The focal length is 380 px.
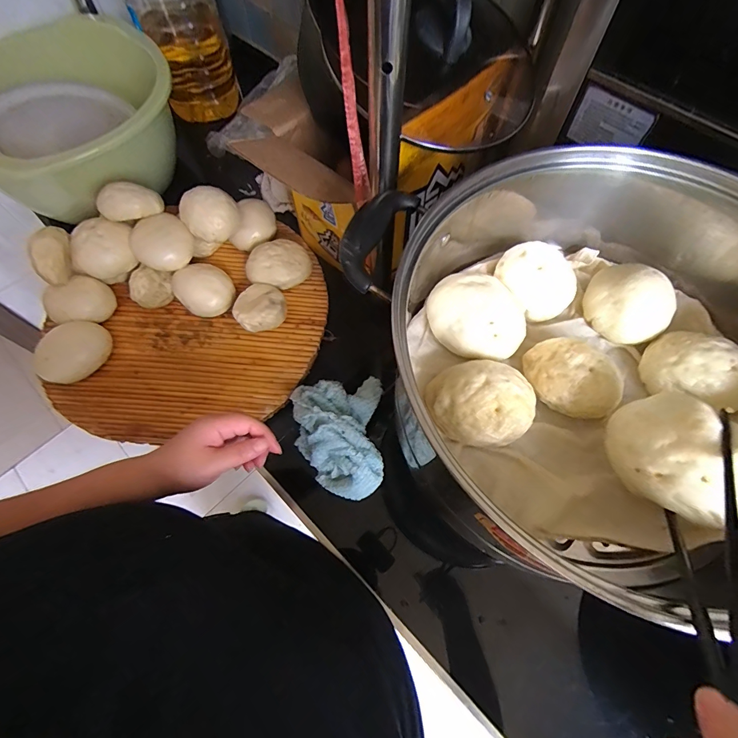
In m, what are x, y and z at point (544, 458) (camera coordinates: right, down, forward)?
(0.162, 0.083, 0.351)

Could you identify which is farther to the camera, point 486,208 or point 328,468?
point 328,468

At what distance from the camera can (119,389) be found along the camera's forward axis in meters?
0.563

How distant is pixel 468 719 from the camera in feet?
3.879

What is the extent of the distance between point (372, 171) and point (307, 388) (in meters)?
0.292

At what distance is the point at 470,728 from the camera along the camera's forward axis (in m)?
1.167

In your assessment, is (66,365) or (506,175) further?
(66,365)

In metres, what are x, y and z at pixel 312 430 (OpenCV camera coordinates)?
(-0.074, 0.080, 0.494)

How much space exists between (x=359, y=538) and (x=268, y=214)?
81.9 cm

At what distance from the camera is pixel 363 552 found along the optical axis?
1004 mm

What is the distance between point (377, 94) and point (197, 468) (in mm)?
365

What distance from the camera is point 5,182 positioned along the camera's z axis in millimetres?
572

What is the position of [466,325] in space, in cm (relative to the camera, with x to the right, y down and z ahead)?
(9.4, -4.1, 36.5)

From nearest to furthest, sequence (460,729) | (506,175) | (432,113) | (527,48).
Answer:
(506,175) < (432,113) < (527,48) < (460,729)

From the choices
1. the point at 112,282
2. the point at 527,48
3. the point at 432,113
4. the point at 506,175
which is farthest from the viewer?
the point at 112,282

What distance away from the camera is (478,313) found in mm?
362

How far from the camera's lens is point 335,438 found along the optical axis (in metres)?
0.487

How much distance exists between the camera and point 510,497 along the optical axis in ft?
1.079

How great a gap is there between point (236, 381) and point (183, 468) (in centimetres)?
23.5

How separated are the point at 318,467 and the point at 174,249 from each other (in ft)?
1.301

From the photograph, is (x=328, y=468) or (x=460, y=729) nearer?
(x=328, y=468)

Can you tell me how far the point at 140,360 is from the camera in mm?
579

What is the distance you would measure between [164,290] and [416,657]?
4.463 feet
